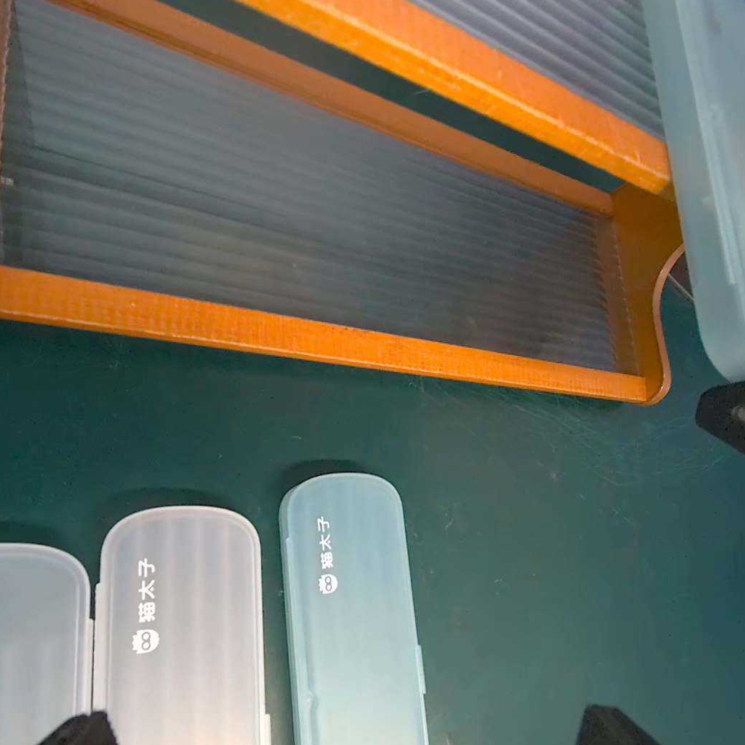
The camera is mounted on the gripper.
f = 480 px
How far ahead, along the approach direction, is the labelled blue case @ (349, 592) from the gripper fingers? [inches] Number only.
5.4
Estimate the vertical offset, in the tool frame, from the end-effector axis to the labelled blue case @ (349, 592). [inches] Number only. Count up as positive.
-3.8
